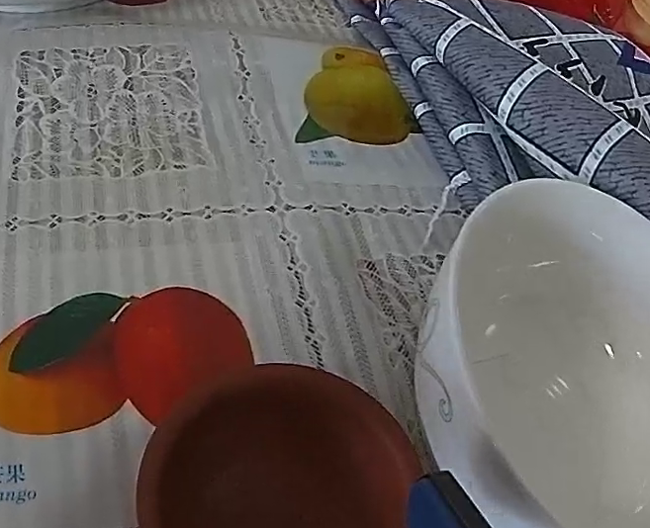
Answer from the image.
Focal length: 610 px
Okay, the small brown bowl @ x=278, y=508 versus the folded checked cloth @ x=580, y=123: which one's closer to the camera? It looks like the small brown bowl is nearer.
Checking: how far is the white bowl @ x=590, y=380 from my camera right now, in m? Roughly 0.20 meters from the viewpoint.
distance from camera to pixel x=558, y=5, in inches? Roughly 14 inches.
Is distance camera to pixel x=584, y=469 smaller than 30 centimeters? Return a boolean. True
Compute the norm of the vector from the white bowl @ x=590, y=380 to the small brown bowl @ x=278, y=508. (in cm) About 12 centimeters, straight-line.
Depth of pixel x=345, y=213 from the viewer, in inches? Roughly 9 inches.
